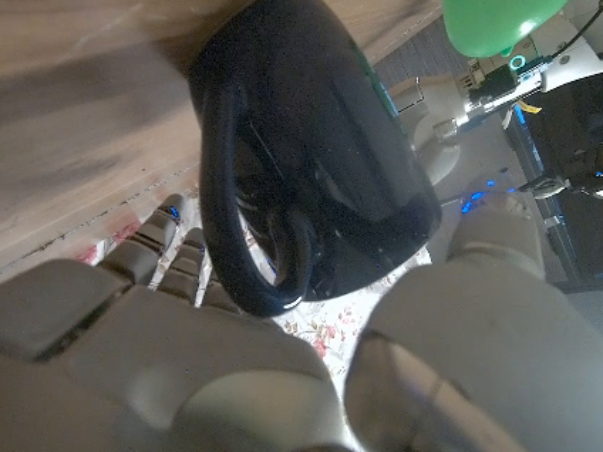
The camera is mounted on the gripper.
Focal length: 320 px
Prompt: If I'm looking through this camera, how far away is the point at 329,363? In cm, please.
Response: 81.5 centimetres

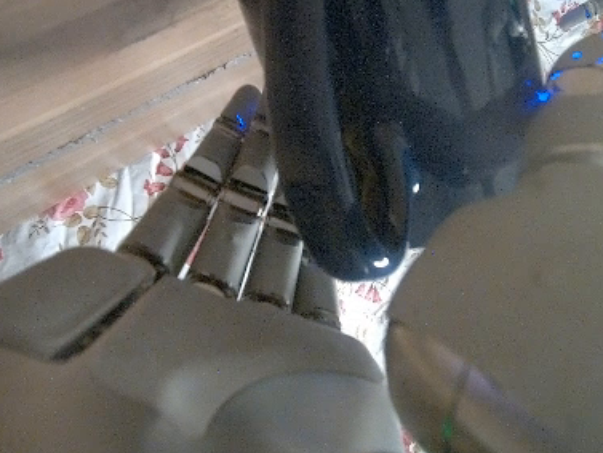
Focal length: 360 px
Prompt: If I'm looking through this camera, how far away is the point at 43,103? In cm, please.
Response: 18.0 centimetres

